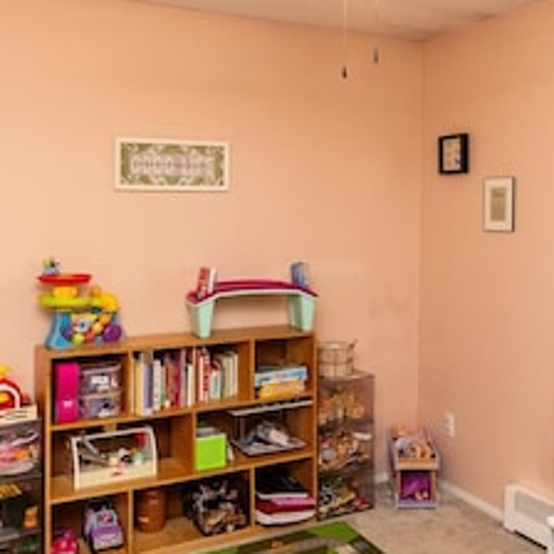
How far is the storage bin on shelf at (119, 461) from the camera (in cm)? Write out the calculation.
Edge pixels: (71, 462), (158, 450)
Real span ≈ 39.0 cm
Span in pixels = sqrt((158 - 71)^2 + (462 - 450)^2) = 88 px
Focal length ≈ 760 px
Depth = focal length * real span / span in pixels = 760 * 39.0 / 88 = 336.8 cm
